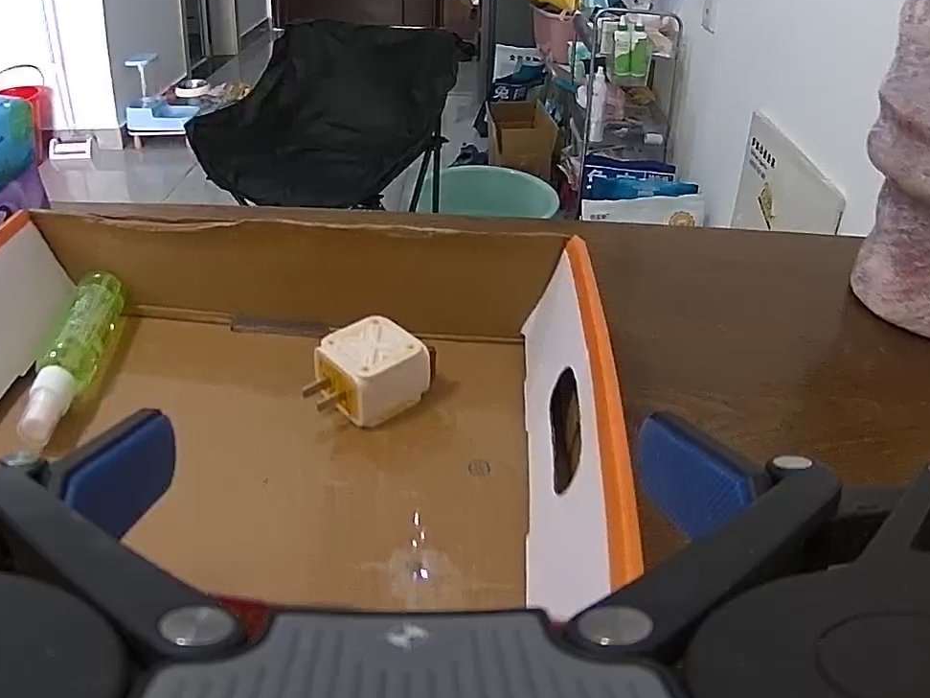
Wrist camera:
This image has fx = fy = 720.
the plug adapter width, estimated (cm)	5.4
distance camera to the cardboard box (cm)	31.0
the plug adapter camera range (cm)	32.7
